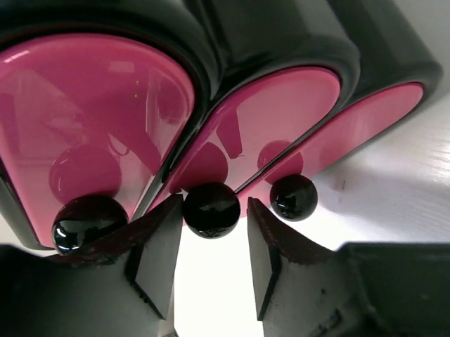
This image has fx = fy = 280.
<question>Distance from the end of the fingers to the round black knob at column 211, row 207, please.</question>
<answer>Around 0.021 meters</answer>
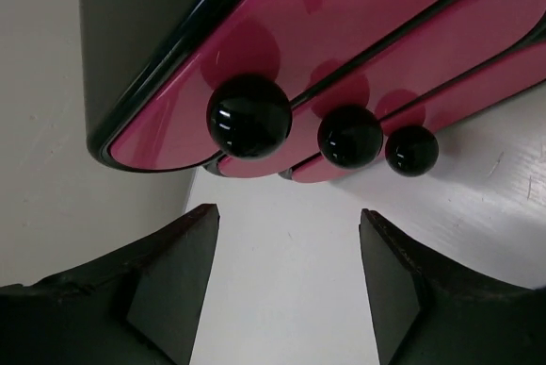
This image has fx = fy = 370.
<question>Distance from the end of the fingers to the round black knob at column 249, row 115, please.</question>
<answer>Around 0.045 meters</answer>
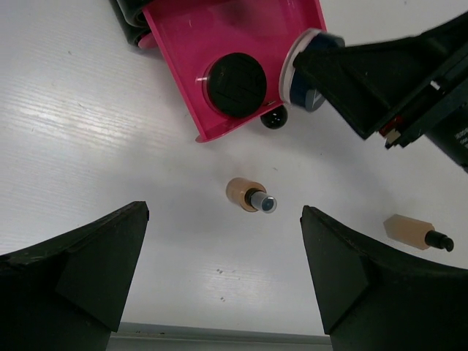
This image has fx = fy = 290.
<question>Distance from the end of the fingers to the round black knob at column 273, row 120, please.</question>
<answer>Around 0.182 meters</answer>
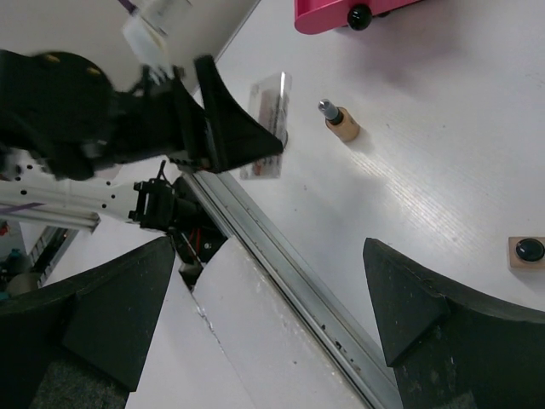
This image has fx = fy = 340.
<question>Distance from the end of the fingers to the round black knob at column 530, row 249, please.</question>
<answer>Around 0.283 meters</answer>
